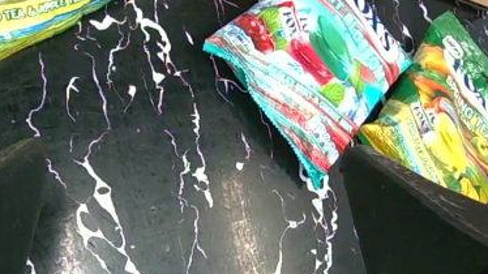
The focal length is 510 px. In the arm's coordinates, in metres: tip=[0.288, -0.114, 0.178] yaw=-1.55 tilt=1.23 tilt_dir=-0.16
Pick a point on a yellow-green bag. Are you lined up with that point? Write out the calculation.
Yellow-green bag: at (448, 111)
Going straight down, the gripper lands at: (66, 201)
Gap right in the image: about 0.300 m
Gap up in the image: about 0.088 m
Image right, in the arm's axes = (cos(yaw), sin(yaw)) = (cos(-1.55), sin(-1.55)) = (0.021, -1.000)
Image up, in the arm's axes = (-sin(yaw), cos(yaw)) = (1.000, 0.021)
Move = gap right * image right + gap up * image up = 0.300 * (0.021, -1.000) + 0.088 * (1.000, 0.021) = (0.094, -0.298) m
Goal = tip + move = (0.288, -0.114) + (0.094, -0.298) = (0.382, -0.412) m
Distance to move = sqrt(0.094^2 + (-0.298)^2) = 0.312 m
Lined up (within 0.02 m)? 0.312 >= 0.02, so no
